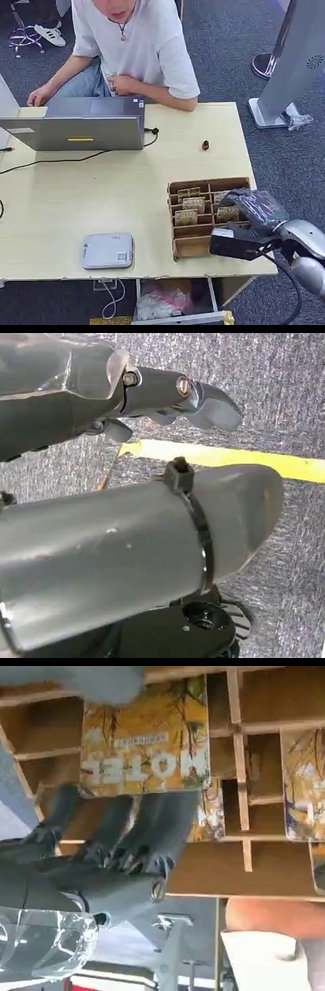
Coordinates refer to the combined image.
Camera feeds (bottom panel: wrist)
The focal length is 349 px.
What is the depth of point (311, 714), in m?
0.124
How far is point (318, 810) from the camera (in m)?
0.133
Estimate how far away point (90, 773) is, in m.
0.143
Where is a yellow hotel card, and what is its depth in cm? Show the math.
Position in the image: (146, 743)
Endpoints: (81, 742), (207, 733)
Size in the image = sqrt((207 - 81)**2 + (742 - 733)**2) = 126 px
Actual size ~ 5.3 cm
Distance = focal length * actual size / size in the image = 349 * 5.3 / 126 = 14.7 cm
